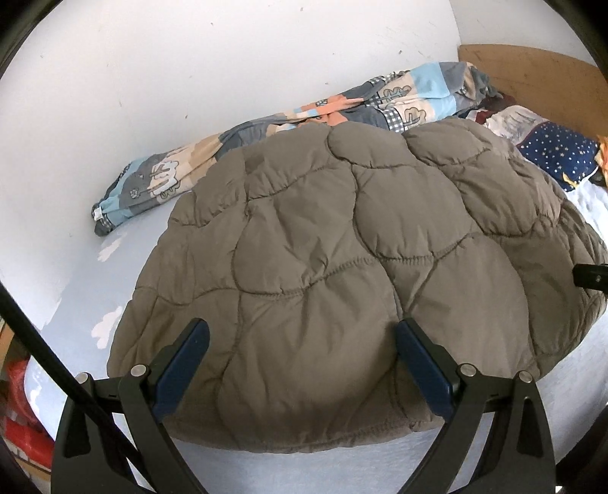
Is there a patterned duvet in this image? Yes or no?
Yes.
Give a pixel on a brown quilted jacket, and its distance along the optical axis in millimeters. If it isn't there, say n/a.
(342,247), 142 mm
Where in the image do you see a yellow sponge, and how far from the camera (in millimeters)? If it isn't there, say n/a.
n/a
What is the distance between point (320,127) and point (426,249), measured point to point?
Best guess: 174 mm.
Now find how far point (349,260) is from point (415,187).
81 mm
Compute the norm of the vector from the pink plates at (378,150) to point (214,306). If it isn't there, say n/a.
n/a
